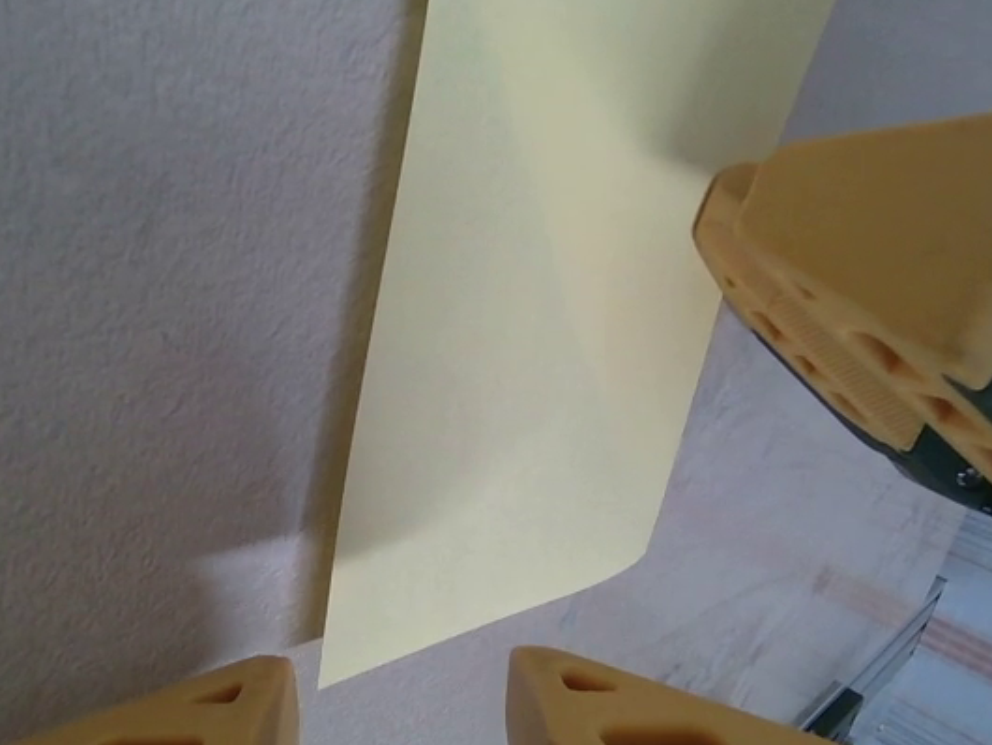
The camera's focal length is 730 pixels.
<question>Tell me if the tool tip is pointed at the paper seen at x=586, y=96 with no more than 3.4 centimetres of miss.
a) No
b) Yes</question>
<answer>a</answer>
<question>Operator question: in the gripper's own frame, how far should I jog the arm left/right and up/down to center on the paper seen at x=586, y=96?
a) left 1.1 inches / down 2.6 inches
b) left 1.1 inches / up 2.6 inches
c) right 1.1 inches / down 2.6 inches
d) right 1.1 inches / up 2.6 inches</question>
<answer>d</answer>
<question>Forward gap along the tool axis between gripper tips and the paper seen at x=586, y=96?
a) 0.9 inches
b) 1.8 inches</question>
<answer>b</answer>
